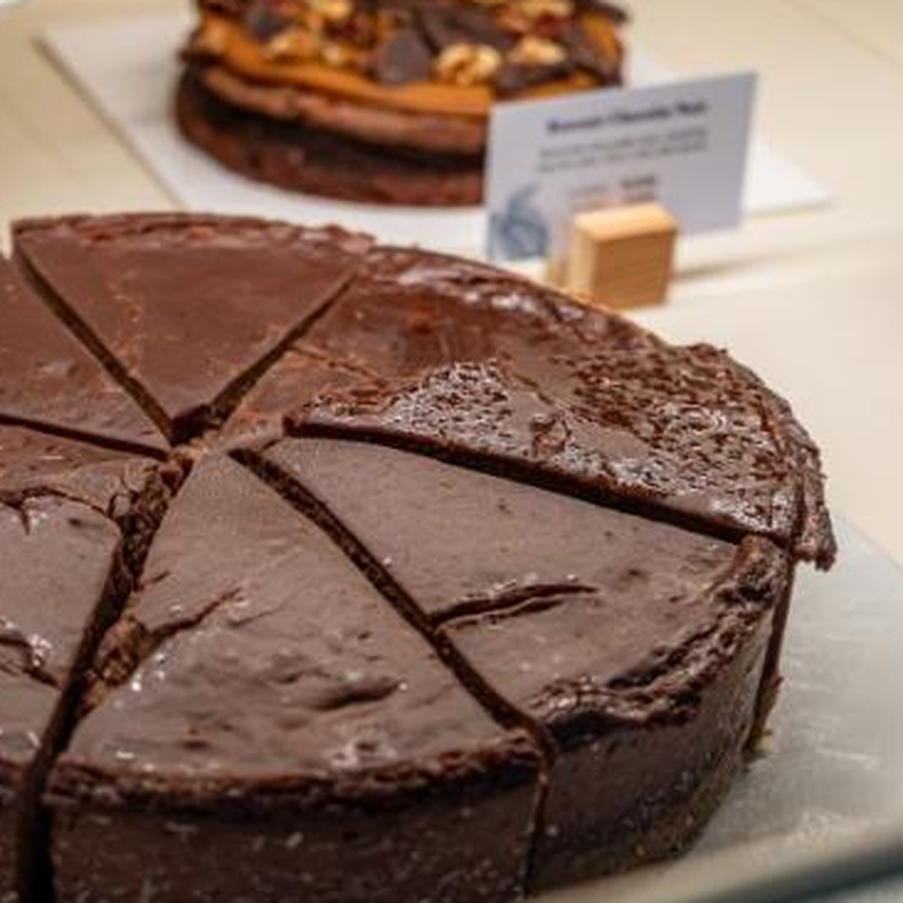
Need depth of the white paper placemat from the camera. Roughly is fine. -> 1.03 m
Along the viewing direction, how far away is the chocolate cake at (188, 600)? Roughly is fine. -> 0.74 m
